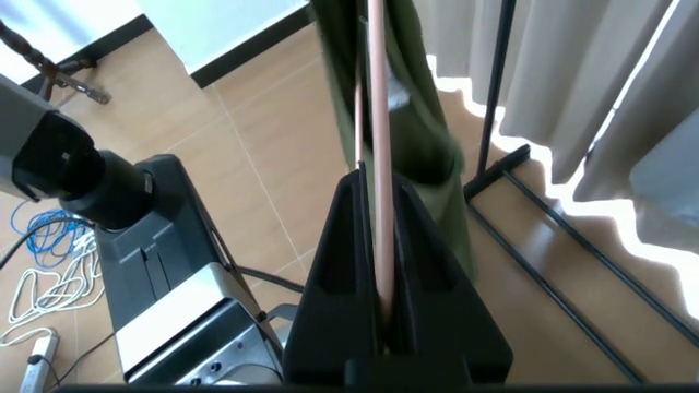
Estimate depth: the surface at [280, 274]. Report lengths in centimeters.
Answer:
117.7 centimeters, roughly.
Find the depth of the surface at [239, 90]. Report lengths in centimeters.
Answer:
The surface at [239, 90] sits about 168.1 centimeters away.
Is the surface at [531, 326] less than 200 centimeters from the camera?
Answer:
Yes.
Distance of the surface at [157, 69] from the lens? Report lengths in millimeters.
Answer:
I'd estimate 1960 millimeters.
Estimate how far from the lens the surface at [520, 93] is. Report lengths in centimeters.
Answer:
It's about 100.5 centimeters away.
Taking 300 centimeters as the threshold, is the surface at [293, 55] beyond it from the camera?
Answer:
No.
